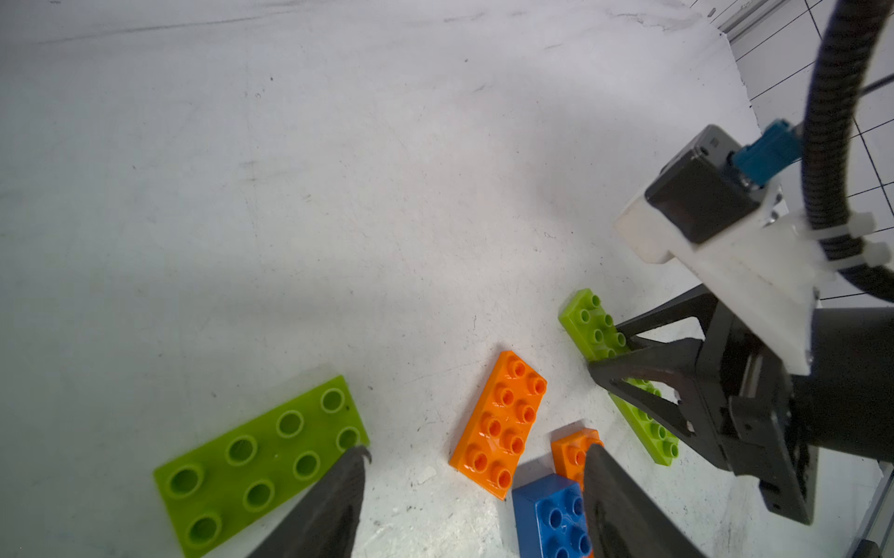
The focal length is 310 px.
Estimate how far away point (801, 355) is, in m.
0.120
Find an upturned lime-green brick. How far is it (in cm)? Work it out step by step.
Location: (261, 463)
Edge pixels: (241, 425), (283, 503)
Size in the image = √((283 - 241)² + (503 - 425)²) = 89 px
Real size ≈ 3.0 cm
Depth = focal length · real size / size in the image = 310 · 3.0 / 89 = 10.4 cm
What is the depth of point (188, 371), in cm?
11.8
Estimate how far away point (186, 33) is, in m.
0.144
